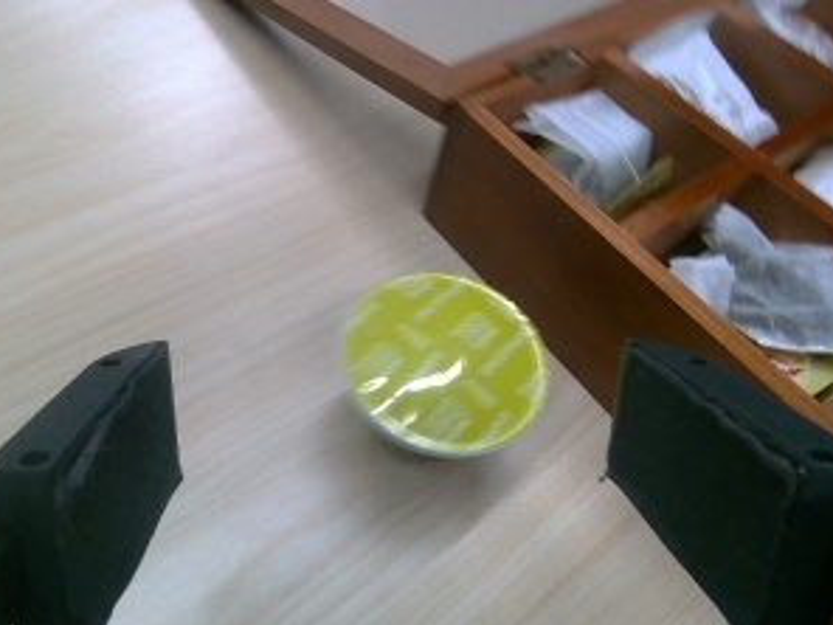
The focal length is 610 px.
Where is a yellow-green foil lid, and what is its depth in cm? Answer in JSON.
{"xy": [446, 353], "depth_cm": 16.0}
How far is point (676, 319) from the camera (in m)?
0.152
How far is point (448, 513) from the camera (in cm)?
17.1
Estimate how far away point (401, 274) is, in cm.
21.3
